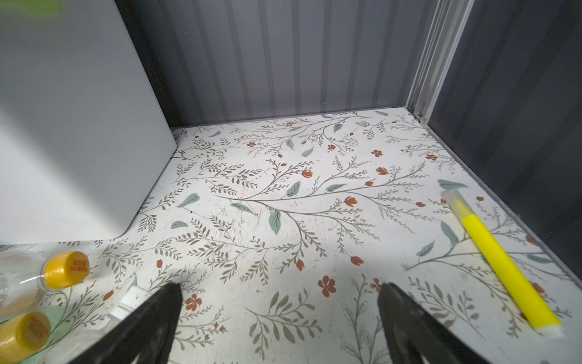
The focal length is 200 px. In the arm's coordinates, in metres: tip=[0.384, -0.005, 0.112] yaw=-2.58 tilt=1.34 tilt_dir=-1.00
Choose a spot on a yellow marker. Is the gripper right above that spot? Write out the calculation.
Yellow marker: at (482, 235)
Going straight down, the gripper lands at: (288, 353)
Gap right in the image ≈ 0.192 m
Gap up in the image ≈ 0.076 m
Image right, in the arm's axes = (cos(yaw), sin(yaw)) = (cos(-2.58), sin(-2.58)) = (-0.846, -0.533)
Image up, in the arm's axes = (-sin(yaw), cos(yaw)) = (0.533, -0.846)
Move = gap right × image right + gap up × image up = 0.192 × (-0.846, -0.533) + 0.076 × (0.533, -0.846) = (-0.122, -0.167) m
Target = tip + move = (0.384, -0.005) + (-0.122, -0.167) = (0.262, -0.172) m
Distance to move = √((-0.122)² + (-0.167)²) = 0.207 m
Lined up (within 0.02 m)? 0.207 ≥ 0.02, so no
